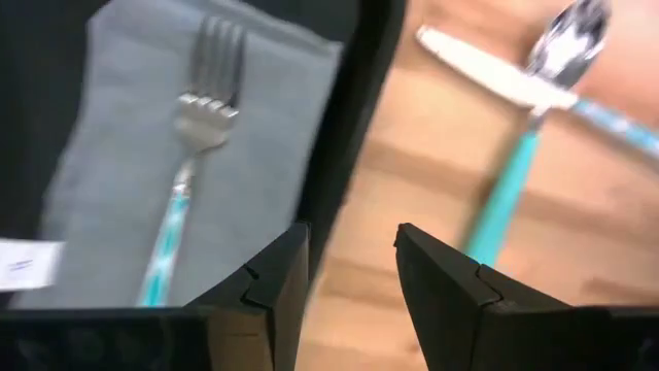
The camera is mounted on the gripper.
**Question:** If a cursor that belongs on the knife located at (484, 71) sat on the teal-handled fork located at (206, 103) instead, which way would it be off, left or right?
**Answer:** left

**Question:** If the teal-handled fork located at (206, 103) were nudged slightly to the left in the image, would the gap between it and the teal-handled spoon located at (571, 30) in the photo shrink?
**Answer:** no

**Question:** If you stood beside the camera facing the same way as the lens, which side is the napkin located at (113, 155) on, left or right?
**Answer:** left

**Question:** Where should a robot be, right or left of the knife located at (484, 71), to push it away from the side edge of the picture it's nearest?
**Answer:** right

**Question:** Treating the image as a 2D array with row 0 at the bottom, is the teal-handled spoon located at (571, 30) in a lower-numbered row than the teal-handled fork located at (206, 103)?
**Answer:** no

